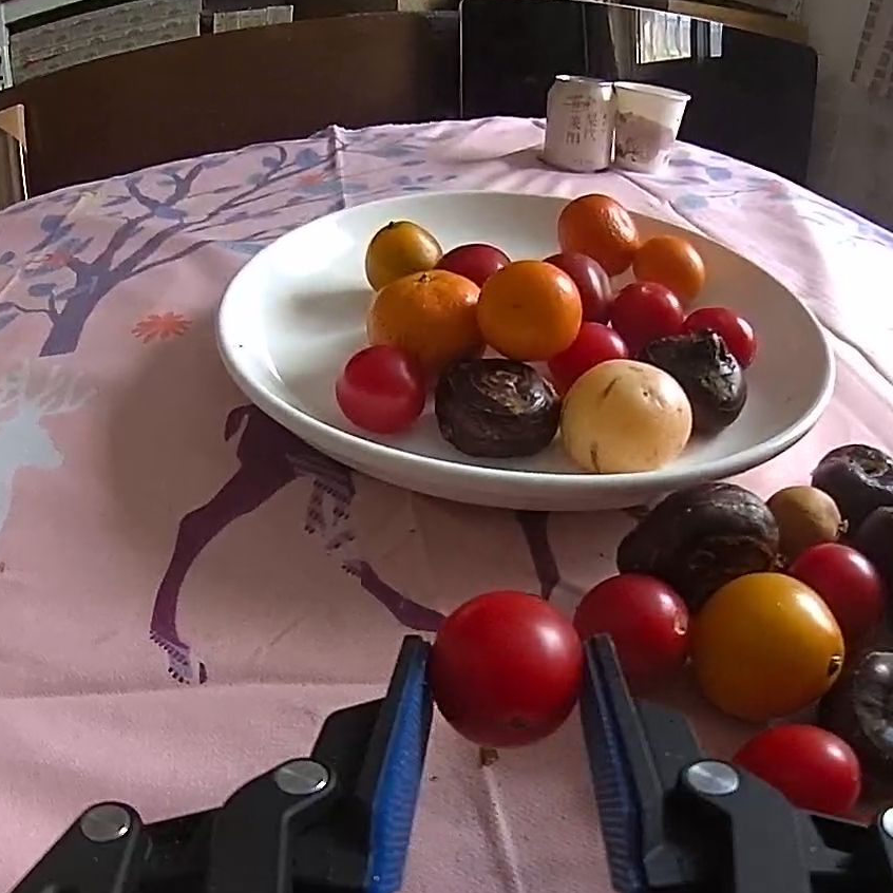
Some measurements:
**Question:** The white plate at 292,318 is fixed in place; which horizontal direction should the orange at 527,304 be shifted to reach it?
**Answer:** left

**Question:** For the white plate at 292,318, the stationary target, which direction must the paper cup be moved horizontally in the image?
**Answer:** left

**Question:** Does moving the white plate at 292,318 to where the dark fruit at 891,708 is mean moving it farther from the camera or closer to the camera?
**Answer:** closer

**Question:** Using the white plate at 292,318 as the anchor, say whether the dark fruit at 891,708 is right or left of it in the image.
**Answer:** right

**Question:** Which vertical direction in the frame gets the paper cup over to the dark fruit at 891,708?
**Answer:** down

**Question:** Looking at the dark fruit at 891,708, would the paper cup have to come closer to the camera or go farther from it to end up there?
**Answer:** closer

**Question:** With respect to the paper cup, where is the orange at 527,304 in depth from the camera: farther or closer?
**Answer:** closer

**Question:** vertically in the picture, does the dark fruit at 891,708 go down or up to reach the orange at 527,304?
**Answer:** up

